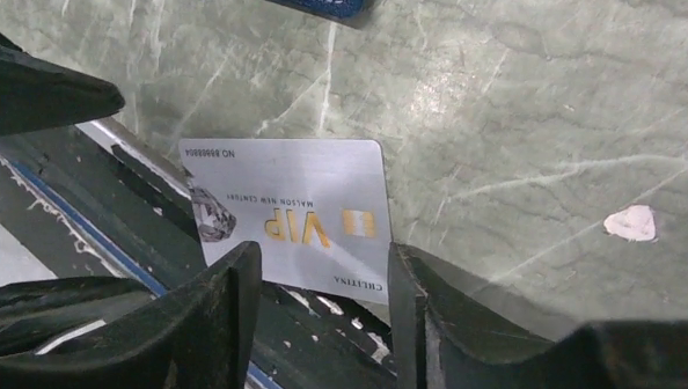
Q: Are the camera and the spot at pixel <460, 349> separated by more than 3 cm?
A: yes
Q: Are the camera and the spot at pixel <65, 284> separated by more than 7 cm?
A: yes
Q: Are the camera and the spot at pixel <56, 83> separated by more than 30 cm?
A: no
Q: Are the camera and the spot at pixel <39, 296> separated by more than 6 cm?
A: yes
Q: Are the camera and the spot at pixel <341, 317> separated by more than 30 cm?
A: no
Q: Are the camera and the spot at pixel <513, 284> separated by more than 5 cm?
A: yes
